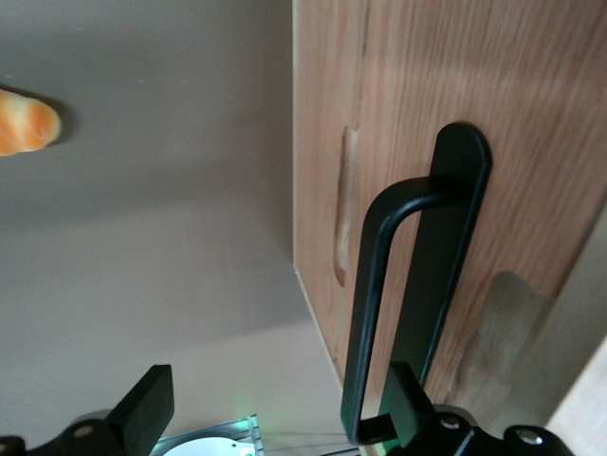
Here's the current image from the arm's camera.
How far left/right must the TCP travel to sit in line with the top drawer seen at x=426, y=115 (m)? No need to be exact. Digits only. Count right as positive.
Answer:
0.06
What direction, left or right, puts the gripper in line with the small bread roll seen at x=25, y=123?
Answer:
left
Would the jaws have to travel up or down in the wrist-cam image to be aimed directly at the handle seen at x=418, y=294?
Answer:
up
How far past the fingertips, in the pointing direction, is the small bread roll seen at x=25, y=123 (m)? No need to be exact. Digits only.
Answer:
0.15
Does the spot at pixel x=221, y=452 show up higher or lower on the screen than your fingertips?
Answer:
lower
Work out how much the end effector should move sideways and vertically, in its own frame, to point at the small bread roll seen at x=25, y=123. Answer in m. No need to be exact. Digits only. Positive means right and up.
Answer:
(-0.21, 0.12)
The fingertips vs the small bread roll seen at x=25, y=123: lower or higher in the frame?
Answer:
lower
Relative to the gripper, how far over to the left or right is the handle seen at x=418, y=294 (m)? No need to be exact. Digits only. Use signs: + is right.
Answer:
0.06
